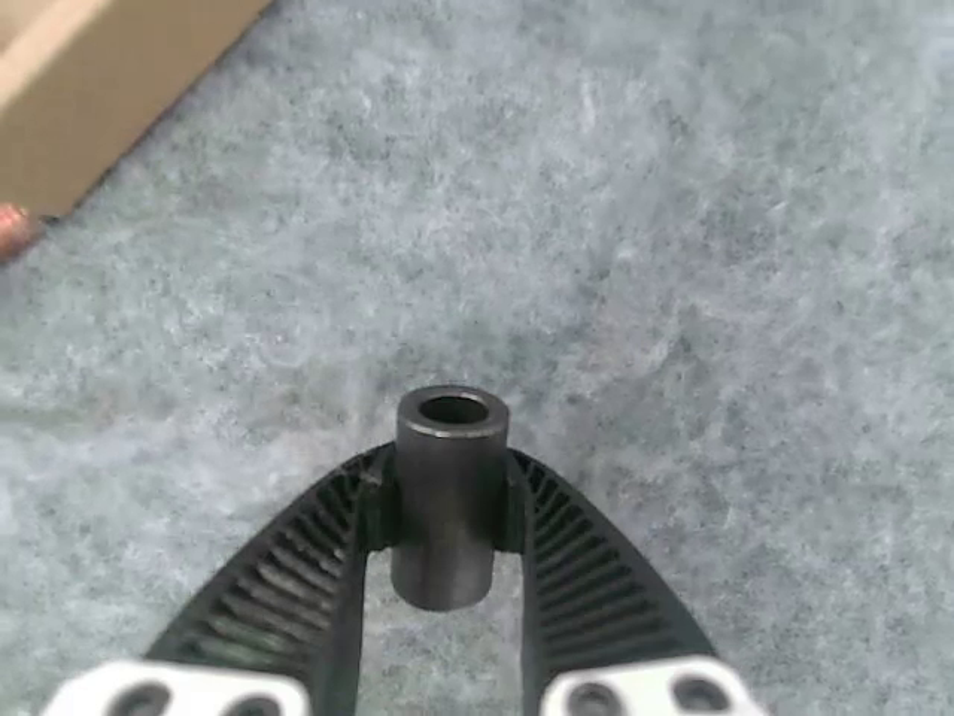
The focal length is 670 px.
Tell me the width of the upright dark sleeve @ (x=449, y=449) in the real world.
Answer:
Maybe 0.018 meters.
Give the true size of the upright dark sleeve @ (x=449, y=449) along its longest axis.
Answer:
I'd put the upright dark sleeve @ (x=449, y=449) at 0.041 meters.
